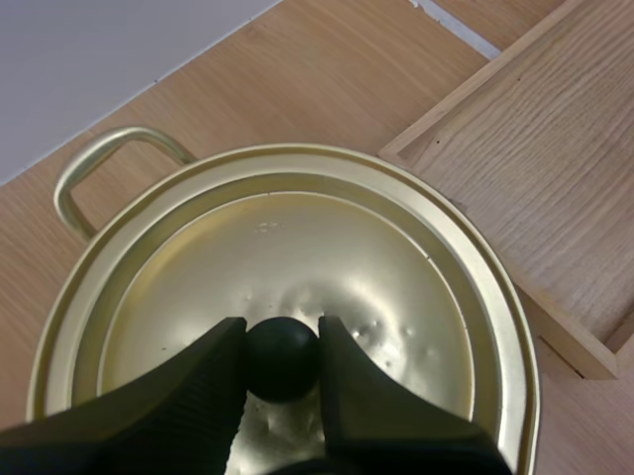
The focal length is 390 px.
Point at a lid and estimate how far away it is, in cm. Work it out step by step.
Position in the image: (302, 233)
Edge pixels: (74, 270), (525, 321)
Apparent size = √((525 - 74)² + (321 - 270)²) = 454 px
Physical size ≈ 16.5 cm
Depth = focal length · physical size / apparent size = 390 · 16.5 / 454 = 14.2 cm
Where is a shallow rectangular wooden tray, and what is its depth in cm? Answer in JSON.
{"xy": [527, 145], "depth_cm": 23.4}
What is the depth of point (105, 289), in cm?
14.3
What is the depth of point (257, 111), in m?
0.254
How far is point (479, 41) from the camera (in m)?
0.272
